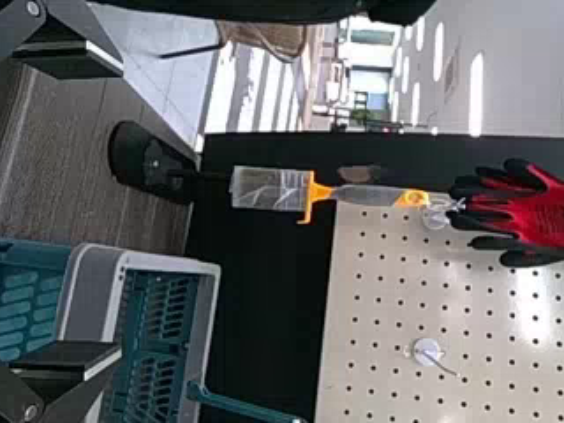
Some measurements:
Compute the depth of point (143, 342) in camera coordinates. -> Approximately 18.0 inches
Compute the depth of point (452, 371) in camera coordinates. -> Approximately 18.8 inches
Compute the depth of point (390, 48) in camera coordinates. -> Approximately 234.8 inches
